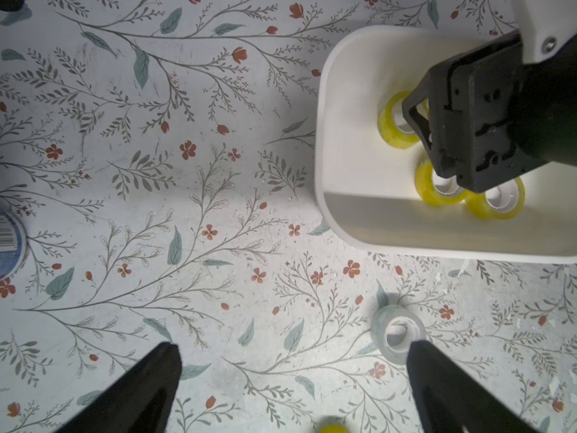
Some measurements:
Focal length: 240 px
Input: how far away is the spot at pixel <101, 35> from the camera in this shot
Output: 246 millimetres
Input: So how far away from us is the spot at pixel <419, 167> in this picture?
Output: 243 millimetres
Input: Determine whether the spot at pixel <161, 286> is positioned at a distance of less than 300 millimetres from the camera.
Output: yes
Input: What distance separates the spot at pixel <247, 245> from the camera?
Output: 243 millimetres
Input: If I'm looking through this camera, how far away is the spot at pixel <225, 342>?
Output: 238 millimetres
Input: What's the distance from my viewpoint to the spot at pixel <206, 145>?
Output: 246 millimetres
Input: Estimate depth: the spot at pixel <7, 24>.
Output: 243 millimetres
